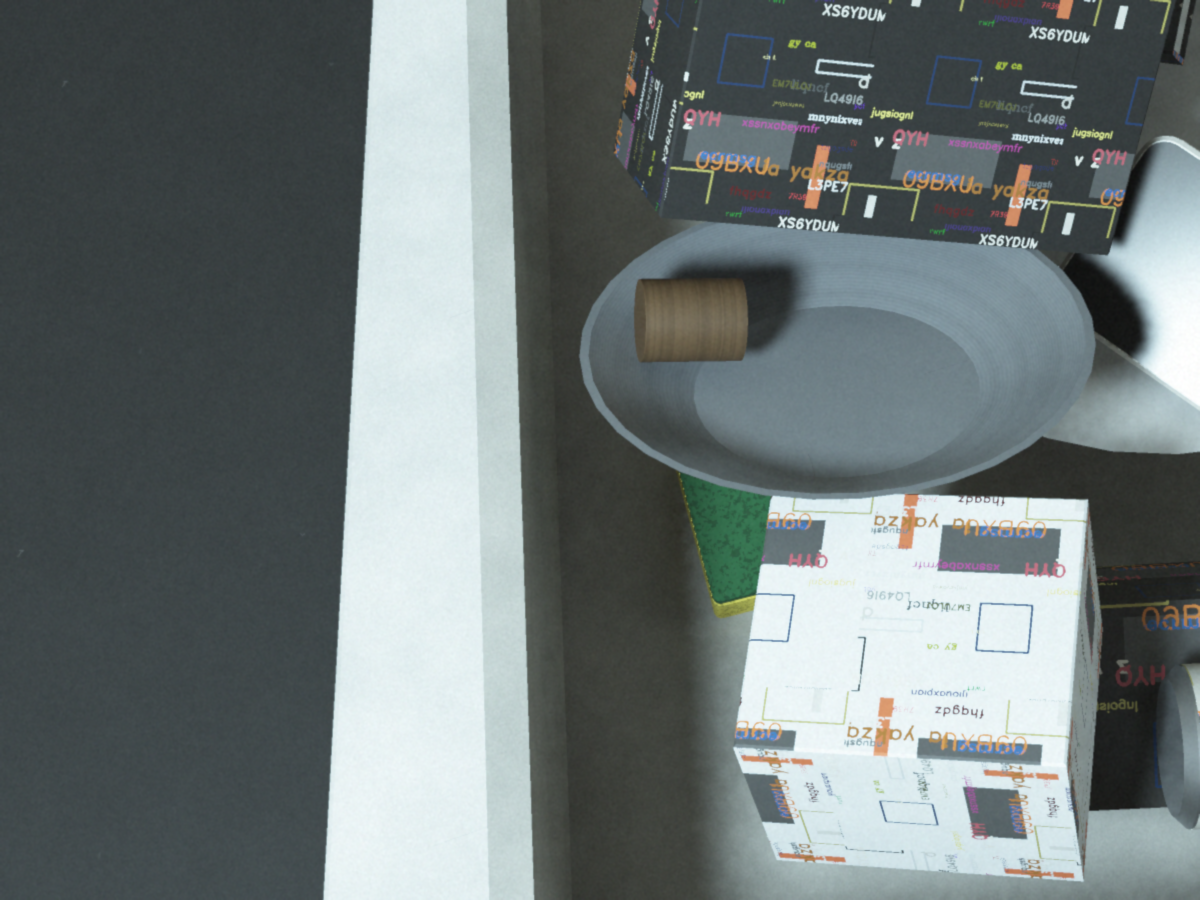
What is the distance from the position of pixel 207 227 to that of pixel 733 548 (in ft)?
3.289

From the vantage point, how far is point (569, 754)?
3.164 ft

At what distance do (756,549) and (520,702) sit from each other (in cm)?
17.8

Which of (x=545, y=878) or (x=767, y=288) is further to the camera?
(x=767, y=288)

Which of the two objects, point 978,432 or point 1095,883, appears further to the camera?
point 1095,883

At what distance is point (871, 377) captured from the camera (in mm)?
877

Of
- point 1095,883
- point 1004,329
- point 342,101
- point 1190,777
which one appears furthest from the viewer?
point 342,101

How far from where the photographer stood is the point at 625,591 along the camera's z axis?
0.982m

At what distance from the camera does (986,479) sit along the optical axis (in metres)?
0.986

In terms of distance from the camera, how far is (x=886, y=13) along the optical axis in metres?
0.839

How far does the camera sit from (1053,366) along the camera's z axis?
851mm

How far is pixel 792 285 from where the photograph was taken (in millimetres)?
915

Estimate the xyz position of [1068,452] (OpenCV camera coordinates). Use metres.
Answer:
(0.176, 0.001, 0.987)

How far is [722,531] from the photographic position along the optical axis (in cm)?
95.7

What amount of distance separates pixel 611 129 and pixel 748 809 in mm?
276

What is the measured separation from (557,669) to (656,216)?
0.195 meters

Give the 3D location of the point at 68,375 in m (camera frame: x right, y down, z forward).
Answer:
(-0.376, -0.053, 1.853)
